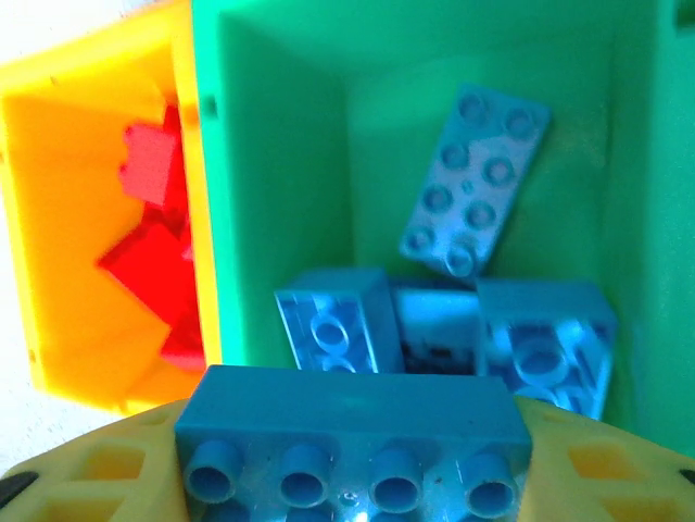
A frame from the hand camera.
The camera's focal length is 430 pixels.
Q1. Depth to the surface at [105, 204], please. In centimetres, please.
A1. Around 21 cm.

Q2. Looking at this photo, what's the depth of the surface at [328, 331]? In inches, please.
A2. Around 5 in.

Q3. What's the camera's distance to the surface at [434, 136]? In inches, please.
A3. Around 7 in.

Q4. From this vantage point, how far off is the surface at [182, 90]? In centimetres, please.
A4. Around 13 cm.

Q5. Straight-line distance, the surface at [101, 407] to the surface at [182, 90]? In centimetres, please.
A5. Around 17 cm.

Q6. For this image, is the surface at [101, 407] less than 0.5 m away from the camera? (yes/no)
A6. Yes.

